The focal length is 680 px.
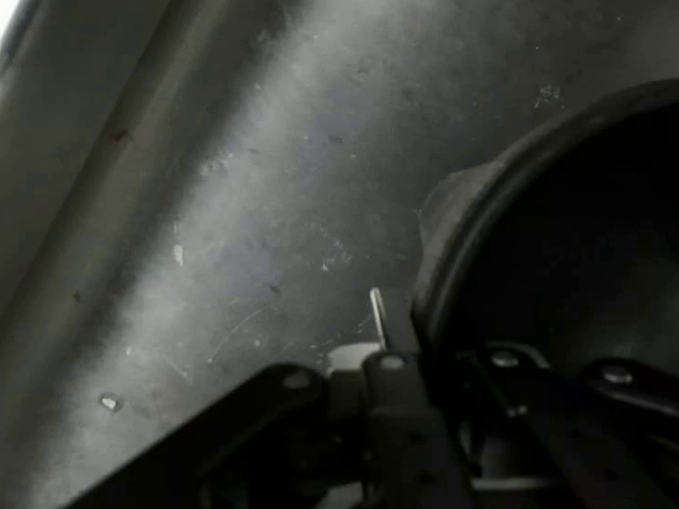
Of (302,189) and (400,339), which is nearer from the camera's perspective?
(400,339)

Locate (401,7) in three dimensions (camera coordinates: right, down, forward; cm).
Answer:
(2.2, -9.0, 25.3)

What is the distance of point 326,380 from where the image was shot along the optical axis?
0.395ft

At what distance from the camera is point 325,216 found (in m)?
0.266

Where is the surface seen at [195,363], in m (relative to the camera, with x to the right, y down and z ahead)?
(-0.059, 0.045, 0.273)

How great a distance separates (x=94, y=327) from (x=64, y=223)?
44 millimetres

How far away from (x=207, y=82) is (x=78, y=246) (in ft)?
0.268

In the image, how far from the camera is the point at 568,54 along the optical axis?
25.8cm

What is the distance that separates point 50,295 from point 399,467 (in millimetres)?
211

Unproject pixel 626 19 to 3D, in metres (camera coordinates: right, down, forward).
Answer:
(0.103, -0.085, 0.256)

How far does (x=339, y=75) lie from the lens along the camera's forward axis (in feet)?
0.840

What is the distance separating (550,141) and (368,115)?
118 millimetres

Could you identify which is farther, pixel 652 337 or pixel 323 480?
pixel 652 337

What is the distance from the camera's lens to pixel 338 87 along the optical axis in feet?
0.842

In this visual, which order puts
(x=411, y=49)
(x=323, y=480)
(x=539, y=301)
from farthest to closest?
(x=411, y=49), (x=539, y=301), (x=323, y=480)

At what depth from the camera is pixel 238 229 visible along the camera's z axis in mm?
265

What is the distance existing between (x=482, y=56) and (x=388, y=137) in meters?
0.045

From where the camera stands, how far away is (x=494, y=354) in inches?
5.19

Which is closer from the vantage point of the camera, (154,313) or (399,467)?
(399,467)

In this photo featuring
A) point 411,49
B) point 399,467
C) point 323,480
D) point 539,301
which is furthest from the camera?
point 411,49

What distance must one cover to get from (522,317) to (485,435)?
0.246ft

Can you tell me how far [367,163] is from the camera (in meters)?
0.263

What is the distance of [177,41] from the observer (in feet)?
0.808
